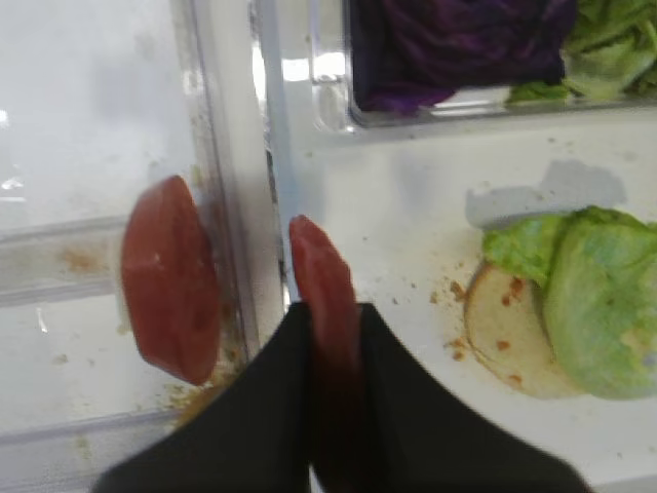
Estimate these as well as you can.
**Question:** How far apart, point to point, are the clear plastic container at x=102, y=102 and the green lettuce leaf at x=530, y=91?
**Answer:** 7.7 inches

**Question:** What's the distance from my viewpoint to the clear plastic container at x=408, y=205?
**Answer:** 9.6 inches

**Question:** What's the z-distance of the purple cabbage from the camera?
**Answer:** 8.4 inches

